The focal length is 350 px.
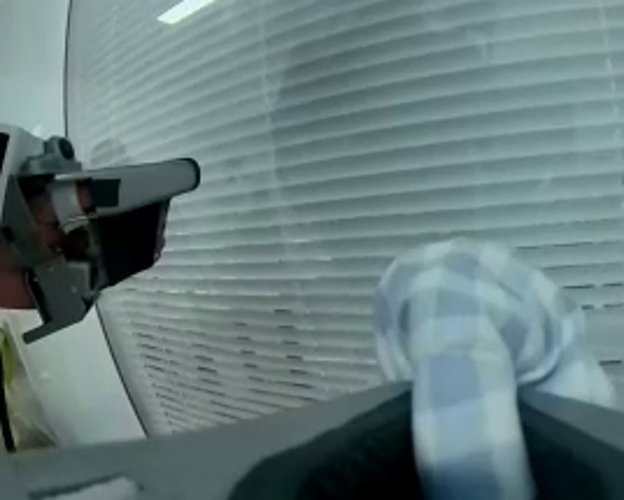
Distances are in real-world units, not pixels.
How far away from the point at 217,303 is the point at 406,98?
1.383 ft

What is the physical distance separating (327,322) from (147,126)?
43.9 centimetres

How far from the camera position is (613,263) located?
0.252 m

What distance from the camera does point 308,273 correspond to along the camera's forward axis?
1.521 ft

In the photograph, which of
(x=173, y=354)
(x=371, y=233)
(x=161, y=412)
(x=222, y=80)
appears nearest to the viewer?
(x=371, y=233)

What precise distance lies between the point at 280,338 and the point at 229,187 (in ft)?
0.724

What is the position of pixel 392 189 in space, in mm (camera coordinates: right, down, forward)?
(83, -65, 371)

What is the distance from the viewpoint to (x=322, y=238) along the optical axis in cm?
43.8

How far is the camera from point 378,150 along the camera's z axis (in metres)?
0.369

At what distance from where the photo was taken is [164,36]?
0.539 m

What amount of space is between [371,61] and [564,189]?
24.6cm

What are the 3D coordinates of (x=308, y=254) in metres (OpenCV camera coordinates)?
(-0.005, 0.006, 0.456)

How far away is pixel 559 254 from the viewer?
28.3cm

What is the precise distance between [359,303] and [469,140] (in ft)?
0.759

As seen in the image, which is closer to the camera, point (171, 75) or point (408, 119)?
point (408, 119)

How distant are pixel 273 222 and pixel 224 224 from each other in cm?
9.3

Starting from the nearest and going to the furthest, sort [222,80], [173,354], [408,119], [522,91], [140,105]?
[522,91], [408,119], [222,80], [140,105], [173,354]

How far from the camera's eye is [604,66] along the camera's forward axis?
21.3cm

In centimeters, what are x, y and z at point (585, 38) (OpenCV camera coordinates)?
(23.3, -19.7, 21.6)

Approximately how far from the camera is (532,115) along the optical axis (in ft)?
0.875

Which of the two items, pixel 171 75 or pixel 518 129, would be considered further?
pixel 171 75

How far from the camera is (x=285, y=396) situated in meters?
0.560

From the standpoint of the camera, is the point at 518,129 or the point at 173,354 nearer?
the point at 518,129
